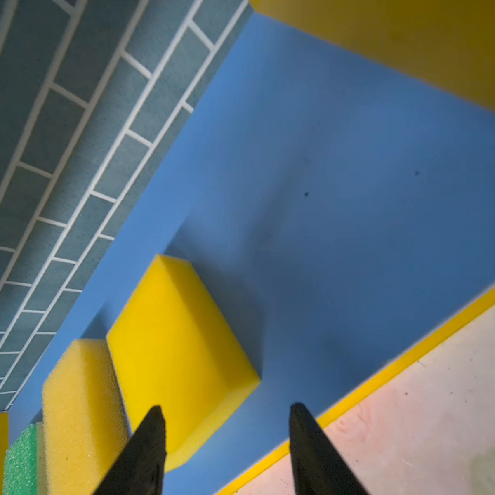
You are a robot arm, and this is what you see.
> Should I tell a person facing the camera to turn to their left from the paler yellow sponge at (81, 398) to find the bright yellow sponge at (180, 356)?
Yes.
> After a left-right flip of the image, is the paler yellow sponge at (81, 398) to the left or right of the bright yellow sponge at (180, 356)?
Right.
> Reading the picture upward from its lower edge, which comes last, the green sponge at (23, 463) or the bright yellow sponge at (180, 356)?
The bright yellow sponge.
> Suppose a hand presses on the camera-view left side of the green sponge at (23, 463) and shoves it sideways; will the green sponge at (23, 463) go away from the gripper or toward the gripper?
Toward the gripper.
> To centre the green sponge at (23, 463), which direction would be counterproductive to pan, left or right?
Right.
